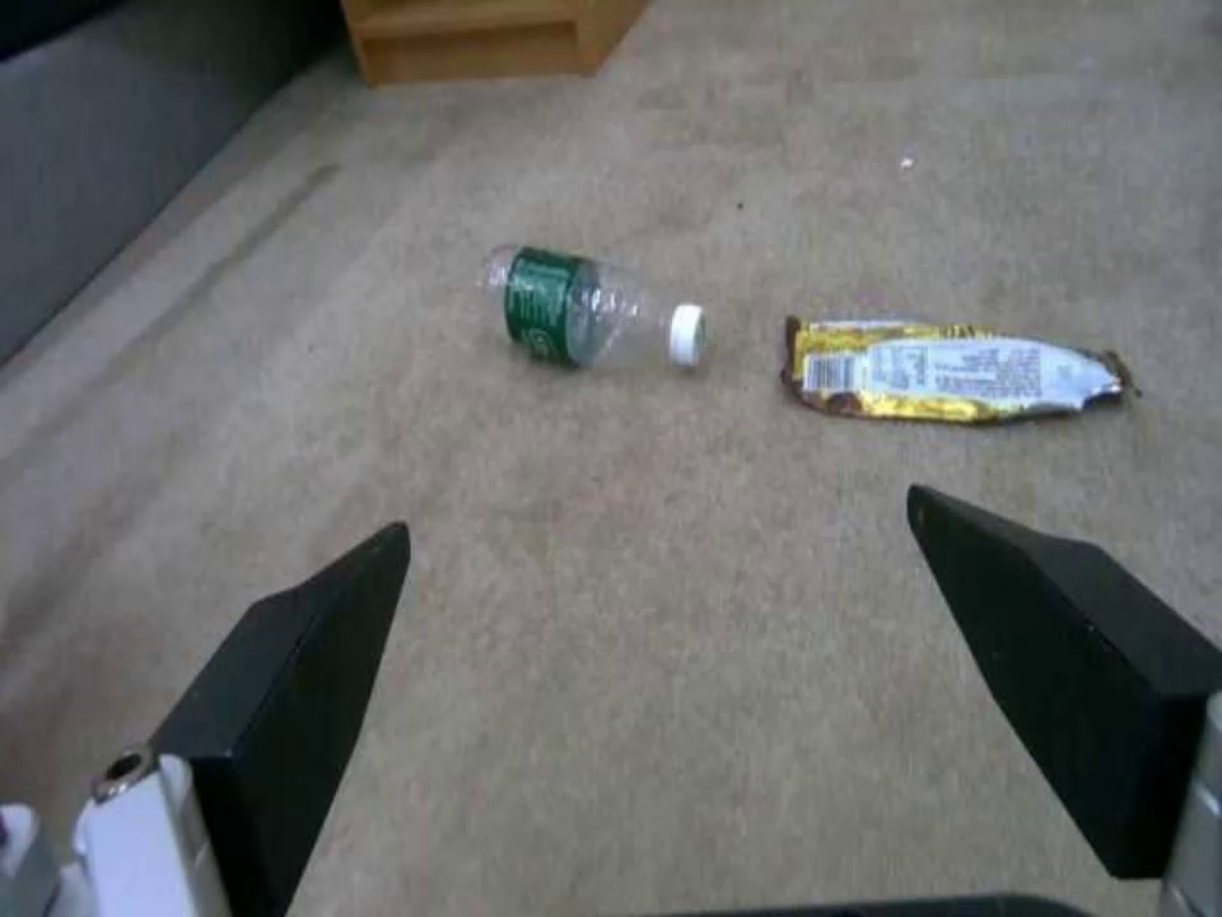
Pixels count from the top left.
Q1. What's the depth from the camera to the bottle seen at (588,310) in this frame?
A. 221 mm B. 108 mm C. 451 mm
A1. C

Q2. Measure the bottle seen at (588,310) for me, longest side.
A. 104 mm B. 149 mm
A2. B

